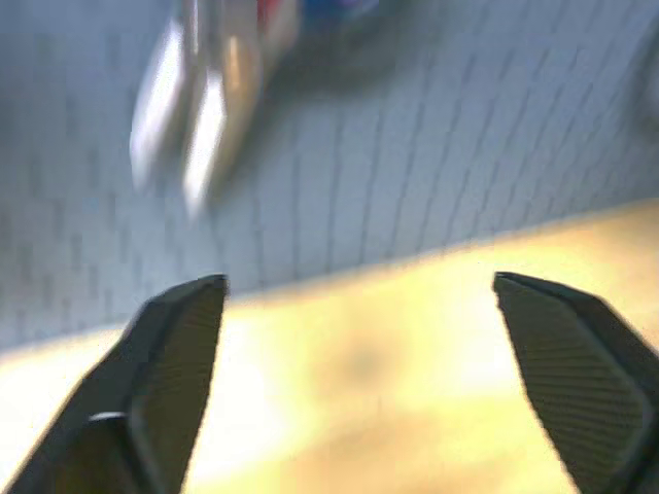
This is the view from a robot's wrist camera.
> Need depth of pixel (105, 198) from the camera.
21.6cm
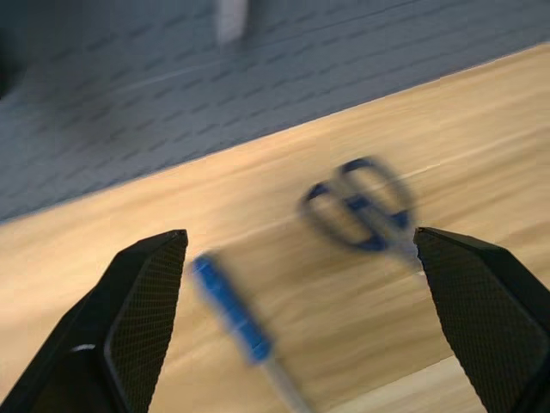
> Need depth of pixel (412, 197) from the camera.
27.7cm
